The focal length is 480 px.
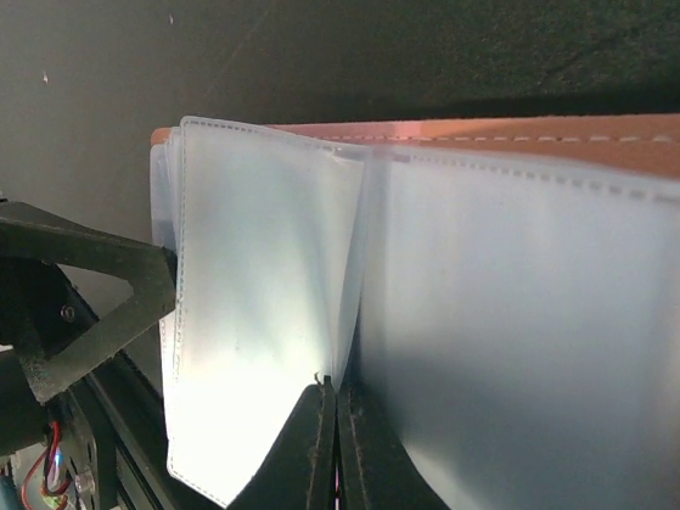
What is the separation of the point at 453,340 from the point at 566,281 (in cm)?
2.0

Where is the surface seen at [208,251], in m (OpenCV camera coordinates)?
(-0.032, -0.001, 0.113)

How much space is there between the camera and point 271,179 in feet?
0.318

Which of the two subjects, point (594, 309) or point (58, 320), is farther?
point (58, 320)

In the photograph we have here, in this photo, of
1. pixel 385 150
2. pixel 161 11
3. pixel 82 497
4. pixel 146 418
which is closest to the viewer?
pixel 385 150

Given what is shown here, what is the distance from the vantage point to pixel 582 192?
6.0 centimetres

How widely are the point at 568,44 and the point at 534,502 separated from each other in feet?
0.210

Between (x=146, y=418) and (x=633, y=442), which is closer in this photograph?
(x=633, y=442)

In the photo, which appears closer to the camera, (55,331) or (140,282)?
(140,282)

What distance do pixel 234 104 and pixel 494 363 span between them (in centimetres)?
8.6

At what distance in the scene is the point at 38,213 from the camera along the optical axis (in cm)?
14.6

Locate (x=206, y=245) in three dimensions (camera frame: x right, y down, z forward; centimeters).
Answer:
(-3.2, -0.2, 11.4)

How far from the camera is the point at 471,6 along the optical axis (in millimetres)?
69

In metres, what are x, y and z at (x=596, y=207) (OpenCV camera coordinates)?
(0.032, -0.006, 0.059)

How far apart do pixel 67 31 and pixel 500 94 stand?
0.218 m

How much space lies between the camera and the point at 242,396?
0.374 feet

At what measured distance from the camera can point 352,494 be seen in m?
0.060

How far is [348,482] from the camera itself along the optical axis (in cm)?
6.2

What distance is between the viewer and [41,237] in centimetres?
13.3

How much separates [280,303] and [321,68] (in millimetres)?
49

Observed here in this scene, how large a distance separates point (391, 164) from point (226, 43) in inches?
2.55

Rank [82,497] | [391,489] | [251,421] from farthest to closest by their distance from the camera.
[82,497] → [251,421] → [391,489]

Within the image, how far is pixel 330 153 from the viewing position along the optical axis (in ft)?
0.283
